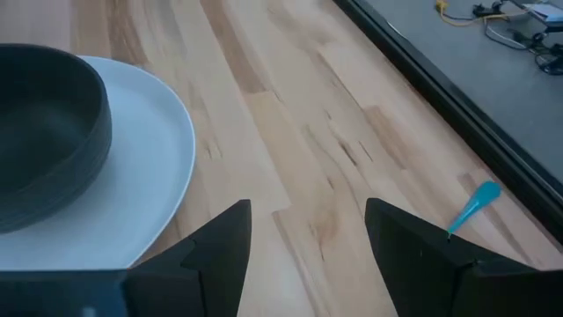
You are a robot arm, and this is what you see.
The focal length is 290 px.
Prompt: In this wrist-cam shot, is the small black bowl at column 55, row 118 on the left or the right side of the fingers?
Response: left

Prompt: I'm the arm. In my wrist camera, how far is the plate at column 97, row 236 above or below where I'm pointing (inches)? Round it. Positive means up.
Response: -3

Prompt: Lateral shift needed to align the end effector with the plate at column 97, row 236 (inches)? Round it. Count right as positive.
Response: -6

Prompt: Along the approach direction, how far must the gripper still advance to reach the plate at column 97, row 236 (inches)? Round it.
Response: 3

